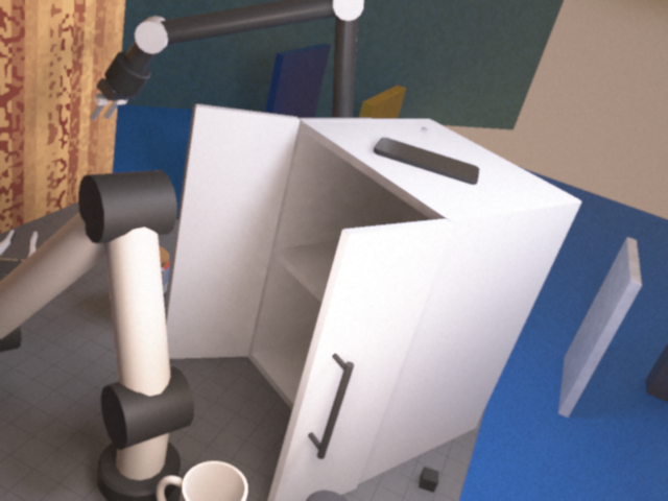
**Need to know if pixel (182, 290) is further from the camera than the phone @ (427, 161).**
yes

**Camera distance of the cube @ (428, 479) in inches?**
39.6 in

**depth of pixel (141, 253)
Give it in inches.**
30.9 in

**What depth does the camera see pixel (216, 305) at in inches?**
43.8 in

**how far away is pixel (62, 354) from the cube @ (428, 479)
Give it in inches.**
25.9 in

